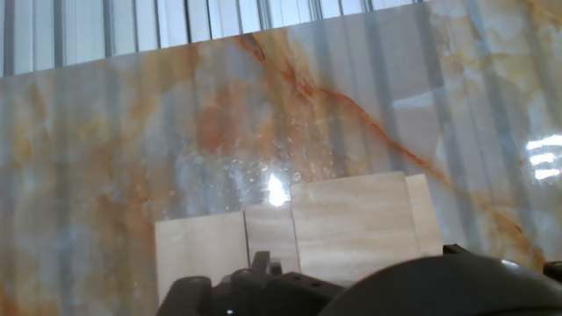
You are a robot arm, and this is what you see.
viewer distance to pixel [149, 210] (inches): 12.6
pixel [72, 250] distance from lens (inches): 12.4
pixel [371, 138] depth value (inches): 12.9
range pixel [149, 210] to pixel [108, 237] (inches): 1.5
